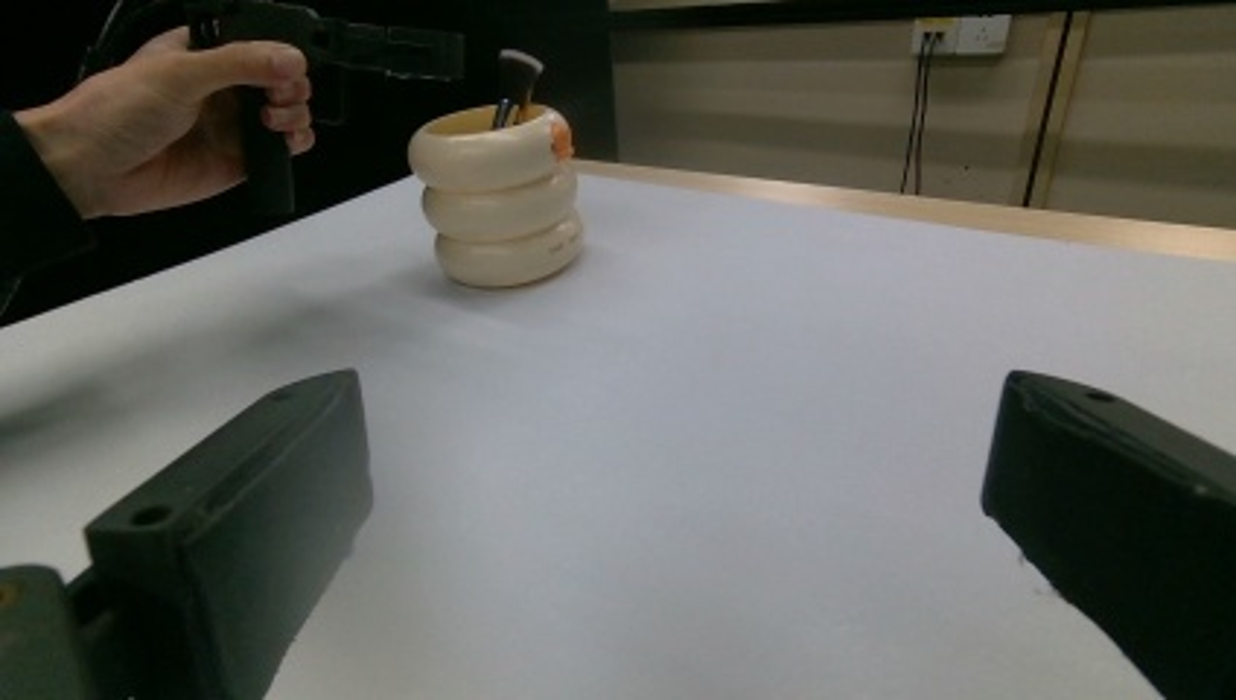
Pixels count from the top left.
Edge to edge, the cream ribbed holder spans 10 cm.
